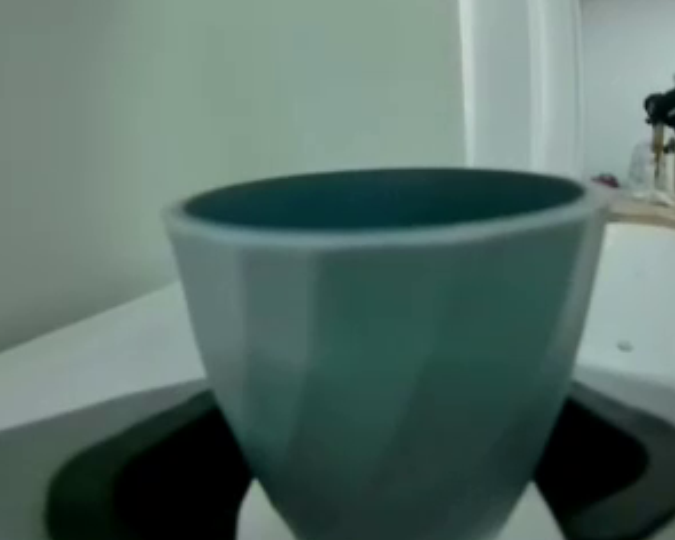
The surface at (577, 24) vs the surface at (518, 104): is the first one nearer the camera? Write 1 for yes and 0 for no. -> 0
Let me know the depth of the surface at (602, 149). (Unit: centimetres) Round it. -> about 321 cm
The surface at (390, 97) vs the surface at (207, 154): is the first one nearer the camera? Write 1 for yes and 0 for no. -> 0
Looking from the camera, how much further away is the surface at (550, 26) than the surface at (181, 76)? (Unit: centimetres) Round it. -> about 110 cm
how far between the surface at (207, 154) and the surface at (181, 76)
(Unit: centimetres) Round it. -> about 10 cm
